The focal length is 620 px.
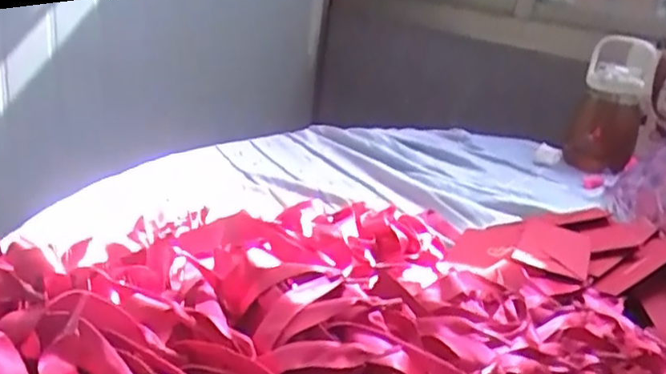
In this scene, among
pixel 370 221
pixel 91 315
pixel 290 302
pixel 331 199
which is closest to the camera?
pixel 91 315

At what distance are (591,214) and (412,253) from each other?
1.040 feet

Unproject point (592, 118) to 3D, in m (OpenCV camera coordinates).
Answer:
(0.511, -0.134, 1.240)

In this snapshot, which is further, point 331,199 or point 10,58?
point 10,58

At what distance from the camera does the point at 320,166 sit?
3.423 feet

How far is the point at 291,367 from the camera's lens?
32.8 centimetres

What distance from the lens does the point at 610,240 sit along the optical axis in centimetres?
72.5

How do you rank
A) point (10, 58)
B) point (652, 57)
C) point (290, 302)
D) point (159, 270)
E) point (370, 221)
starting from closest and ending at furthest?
point (290, 302), point (159, 270), point (370, 221), point (10, 58), point (652, 57)

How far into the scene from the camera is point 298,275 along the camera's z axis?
0.407 metres

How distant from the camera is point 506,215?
0.887m

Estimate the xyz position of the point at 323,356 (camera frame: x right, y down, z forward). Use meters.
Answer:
(-0.005, 0.089, 0.326)

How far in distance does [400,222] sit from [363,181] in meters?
0.389

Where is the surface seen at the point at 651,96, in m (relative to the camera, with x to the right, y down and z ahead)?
(0.625, -0.178, 1.237)

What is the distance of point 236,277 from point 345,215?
0.228 m

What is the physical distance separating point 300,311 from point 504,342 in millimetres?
136

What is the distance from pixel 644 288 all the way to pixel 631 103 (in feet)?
2.108

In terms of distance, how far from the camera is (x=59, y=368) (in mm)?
299

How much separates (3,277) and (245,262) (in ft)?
0.481

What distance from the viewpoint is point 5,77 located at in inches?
44.51

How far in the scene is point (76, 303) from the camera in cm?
31.6

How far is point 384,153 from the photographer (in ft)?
3.862

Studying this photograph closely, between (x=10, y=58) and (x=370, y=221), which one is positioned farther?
(x=10, y=58)

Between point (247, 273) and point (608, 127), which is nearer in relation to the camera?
point (247, 273)
